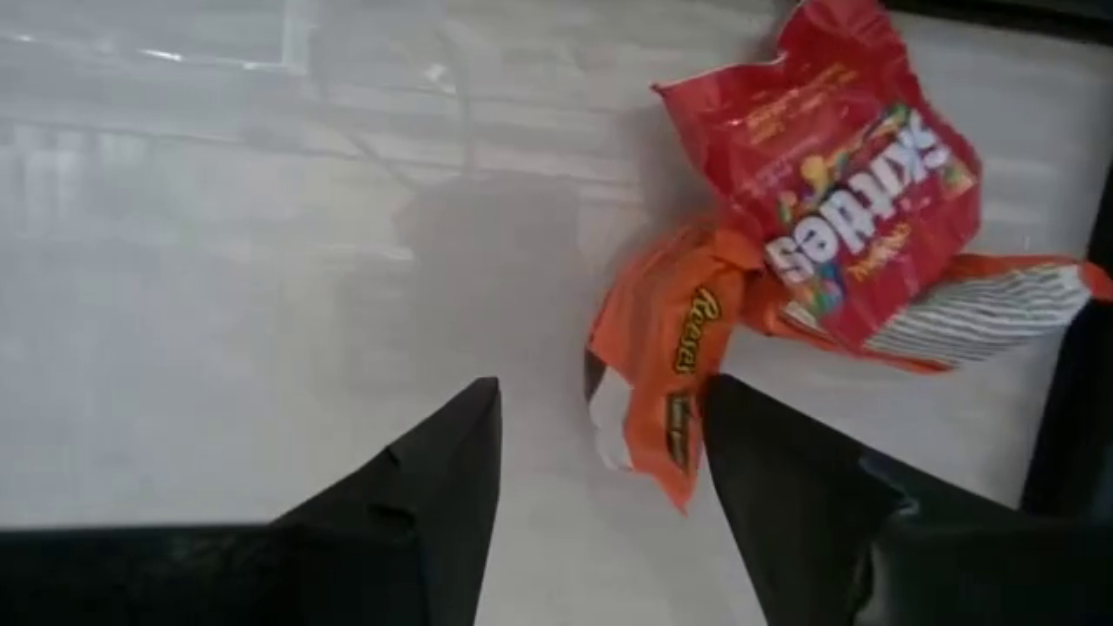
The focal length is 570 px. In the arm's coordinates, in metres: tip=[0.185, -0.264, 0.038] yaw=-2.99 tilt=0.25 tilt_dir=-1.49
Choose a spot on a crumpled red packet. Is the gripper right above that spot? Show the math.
Crumpled red packet: pixel (844, 188)
Spot straight below the gripper: (599, 381)
Error right in the picture ≈ 0.054 m
Error up in the picture ≈ 0.044 m
Picture right, in the arm's axes = (cos(yaw), sin(yaw)) = (cos(-2.99), sin(-2.99)) = (-0.989, -0.151)
Picture up, in the arm's axes = (-sin(yaw), cos(yaw)) = (0.151, -0.989)
Move = error right · picture right + error up · picture up = 0.054 · (-0.989, -0.151) + 0.044 · (0.151, -0.989) = (-0.047, -0.052) m
Target = tip + move = (0.185, -0.264) + (-0.047, -0.052) = (0.138, -0.316) m
Length of the move = √((-0.047)² + (-0.052)²) = 0.070 m
Lined up (within 0.02 m)? 0.070 ≥ 0.02, so no
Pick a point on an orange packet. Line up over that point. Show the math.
Orange packet: pixel (670, 355)
Spot straight below the gripper: (599, 381)
Error right in the picture ≈ 0.013 m
Error up in the picture ≈ 0.010 m
Picture right, in the arm's axes = (cos(yaw), sin(yaw)) = (cos(-2.99), sin(-2.99)) = (-0.989, -0.151)
Picture up, in the arm's axes = (-sin(yaw), cos(yaw)) = (0.151, -0.989)
Move = error right · picture right + error up · picture up = 0.013 · (-0.989, -0.151) + 0.010 · (0.151, -0.989) = (-0.011, -0.012) m
Target = tip + move = (0.185, -0.264) + (-0.011, -0.012) = (0.174, -0.276) m
Length of the move = √((-0.011)² + (-0.012)²) = 0.016 m
Lined up before moving (within 0.02 m)? 0.016 < 0.02, so yes
